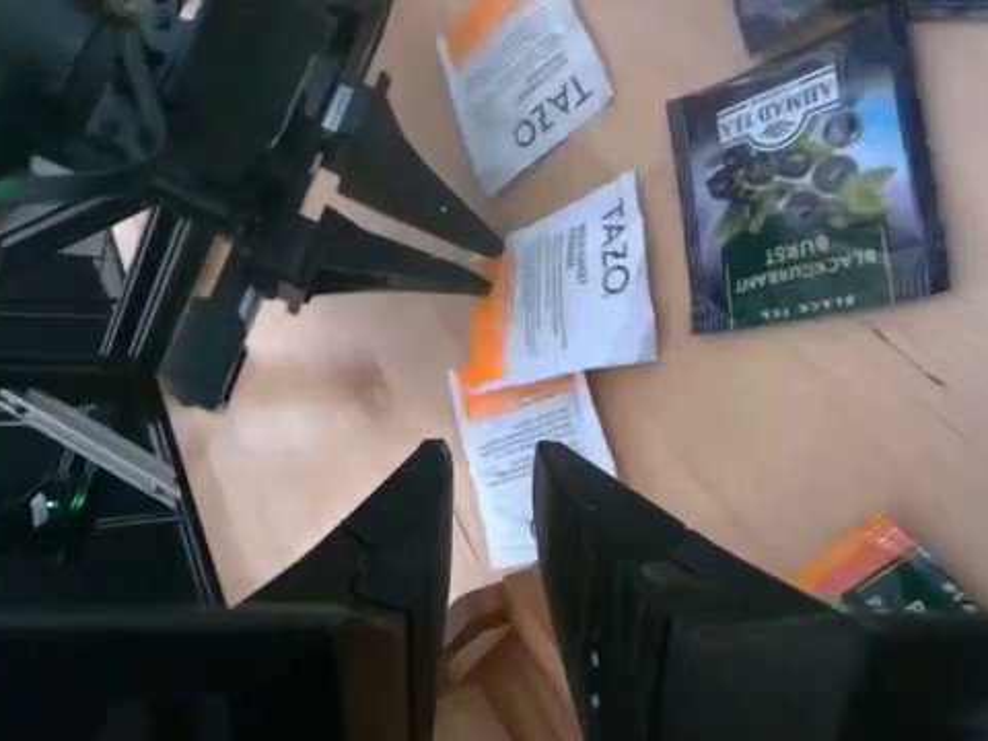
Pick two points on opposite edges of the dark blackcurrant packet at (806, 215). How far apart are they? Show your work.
Real size ≈ 7.5 cm
Opposite edges: (779, 55), (824, 315)
Apparent size = √((824 - 779)² + (315 - 55)²) = 264 px
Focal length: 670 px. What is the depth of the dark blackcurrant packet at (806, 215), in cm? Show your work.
Distance from the camera = focal length · real size / apparent size = 670 · 7.5 / 264 = 19.0 cm
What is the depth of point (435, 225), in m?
0.264
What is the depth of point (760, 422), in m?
0.191
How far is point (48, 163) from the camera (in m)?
0.206
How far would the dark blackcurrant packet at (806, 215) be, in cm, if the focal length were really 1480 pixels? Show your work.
Distance from the camera = focal length · real size / apparent size = 1480 · 7.5 / 264 = 42.0 cm
